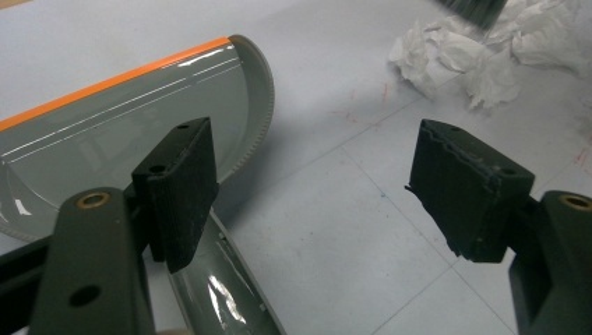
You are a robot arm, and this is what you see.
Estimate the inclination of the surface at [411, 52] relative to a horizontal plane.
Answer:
2 deg
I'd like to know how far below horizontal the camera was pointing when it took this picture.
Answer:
58 deg
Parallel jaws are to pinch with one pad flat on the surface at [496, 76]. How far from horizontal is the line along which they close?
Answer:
86 deg
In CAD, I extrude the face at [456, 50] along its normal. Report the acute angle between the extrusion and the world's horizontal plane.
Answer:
76 deg
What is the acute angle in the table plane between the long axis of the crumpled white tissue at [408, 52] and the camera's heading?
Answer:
5 deg
